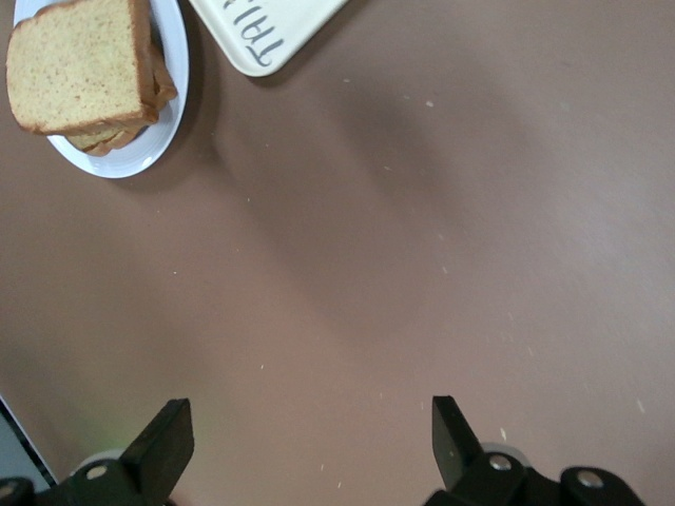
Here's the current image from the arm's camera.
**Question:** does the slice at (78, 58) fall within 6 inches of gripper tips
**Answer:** no

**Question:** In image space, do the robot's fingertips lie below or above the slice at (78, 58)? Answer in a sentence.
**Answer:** In the image, the robot's fingertips are below the slice at (78, 58).

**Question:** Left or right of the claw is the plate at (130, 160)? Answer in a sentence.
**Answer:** Relative to the gripper, the plate at (130, 160) is on the left.

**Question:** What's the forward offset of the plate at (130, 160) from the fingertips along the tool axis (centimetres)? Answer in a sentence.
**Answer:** Depth-wise, along the approach, the plate at (130, 160) lies in front of the fingers by 26.1 centimetres.

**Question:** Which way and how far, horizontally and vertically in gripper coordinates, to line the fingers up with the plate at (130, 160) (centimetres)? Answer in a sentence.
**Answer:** Aligning the claw with the plate at (130, 160) in the gripper's own frame takes 19.7 centimetres to the left and 12.5 centimetres up.

